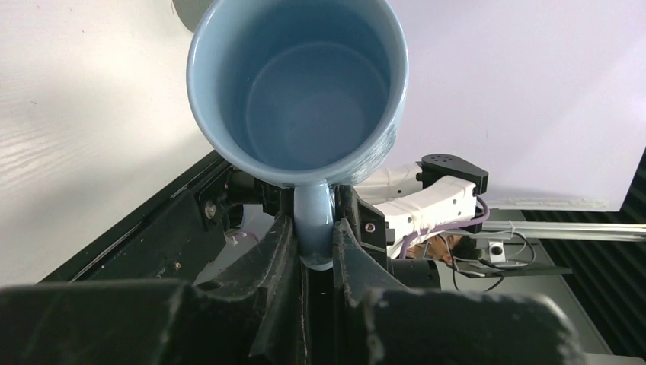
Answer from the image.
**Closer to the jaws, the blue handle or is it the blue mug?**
the blue handle

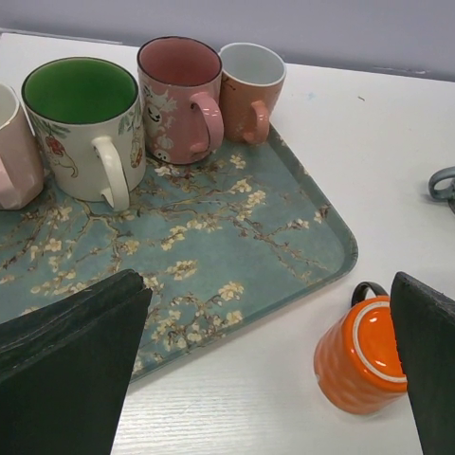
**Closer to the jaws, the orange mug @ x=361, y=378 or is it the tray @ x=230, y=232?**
the orange mug

